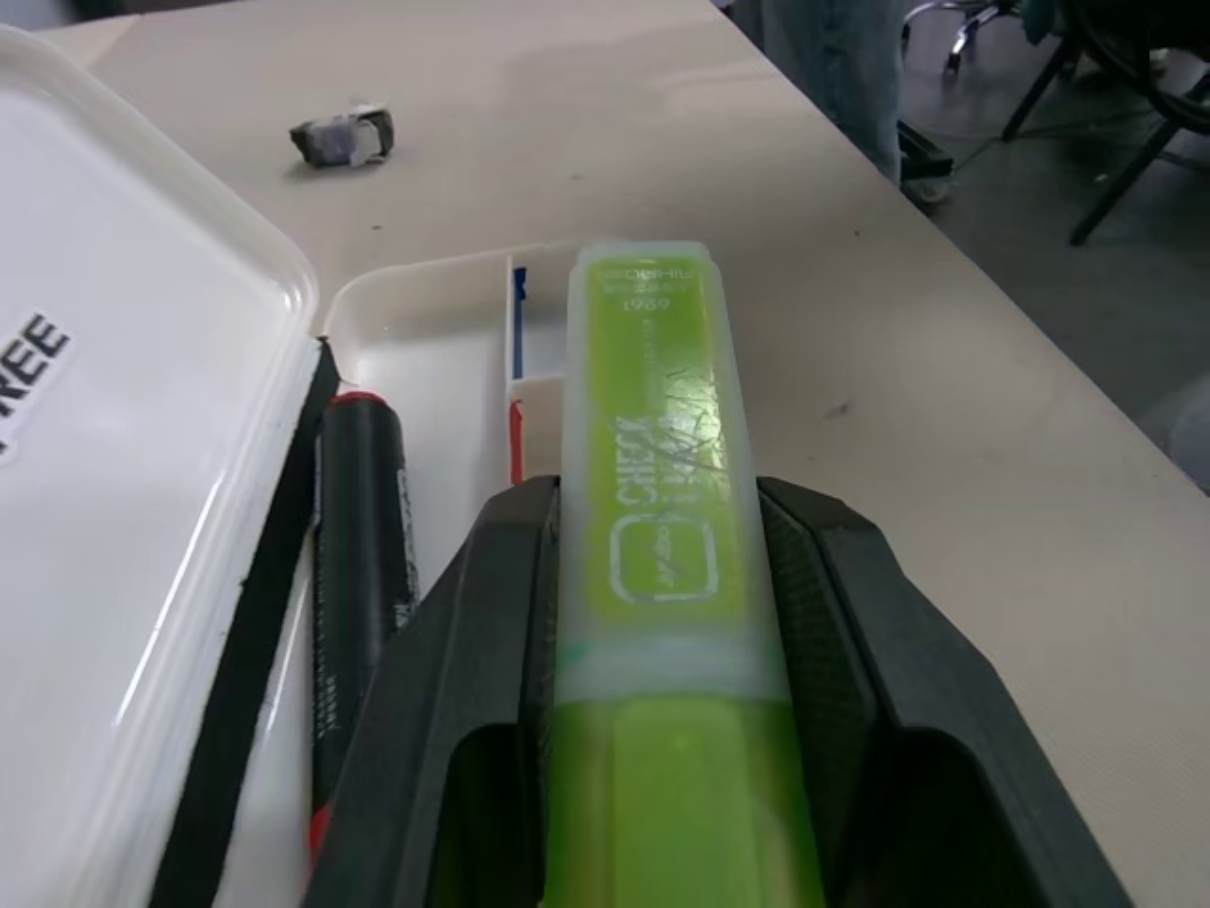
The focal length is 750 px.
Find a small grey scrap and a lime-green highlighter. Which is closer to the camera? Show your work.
Small grey scrap: pixel (339, 137), depth ≈ 29.1 cm
Lime-green highlighter: pixel (655, 494), depth ≈ 9.6 cm
Comparison: 9.6 < 29.1
Answer: lime-green highlighter
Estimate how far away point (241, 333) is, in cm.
17.5
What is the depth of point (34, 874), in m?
0.090
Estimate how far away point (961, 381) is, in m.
0.175
